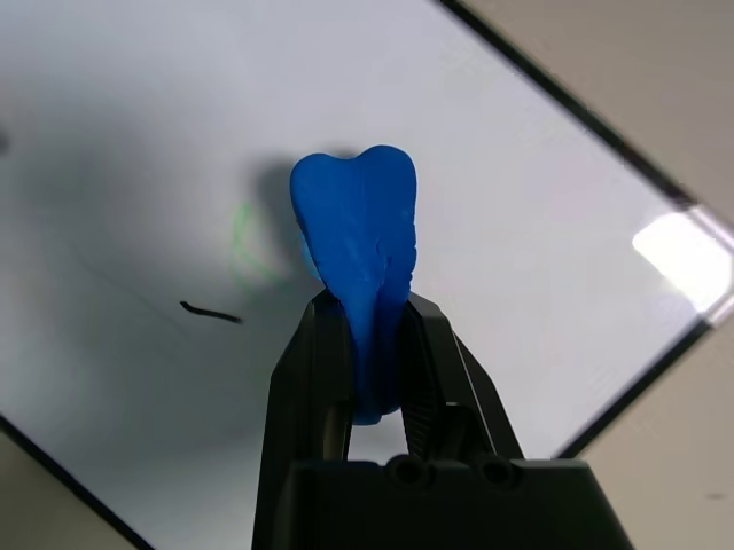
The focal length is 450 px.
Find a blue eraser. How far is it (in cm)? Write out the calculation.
Pixel: (352, 203)
Edge pixels: (350, 158), (383, 414)
Size in pixels = sqrt((383 - 350)^2 + (414 - 158)^2) = 258 px
Real size: about 6.8 cm
Depth = focal length * real size / size in pixels = 450 * 6.8 / 258 = 11.9 cm
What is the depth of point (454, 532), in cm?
5.9
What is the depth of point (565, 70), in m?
0.161
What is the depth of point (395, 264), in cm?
11.8
